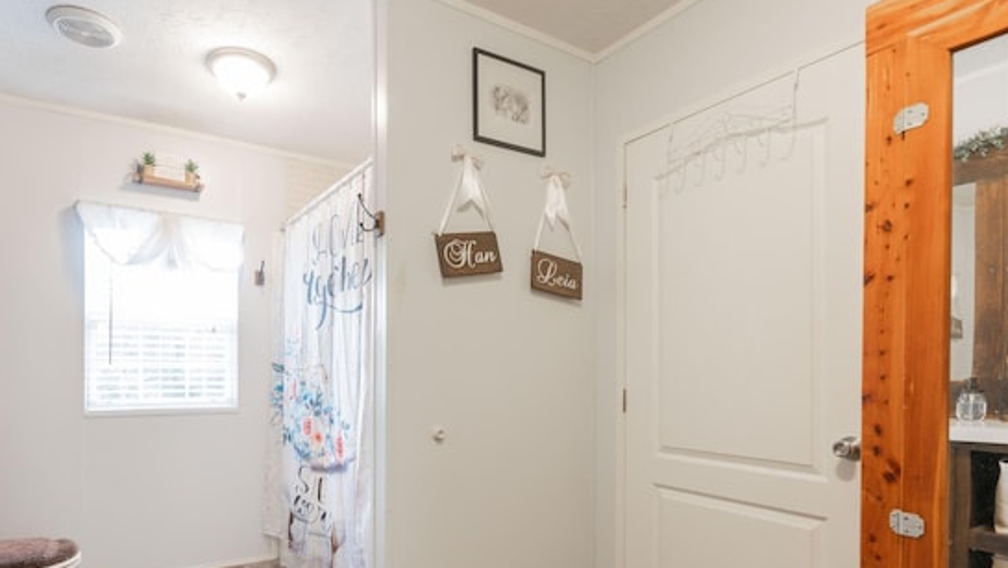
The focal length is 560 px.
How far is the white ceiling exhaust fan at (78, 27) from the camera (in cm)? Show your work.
Endpoints: (45, 13), (121, 39)
Actual size ≈ 31.6 cm
Apparent size = √((121 - 45)² + (39 - 13)²) = 80 px
Depth = focal length × actual size / apparent size = 560 × 31.6 / 80 = 221.2 cm
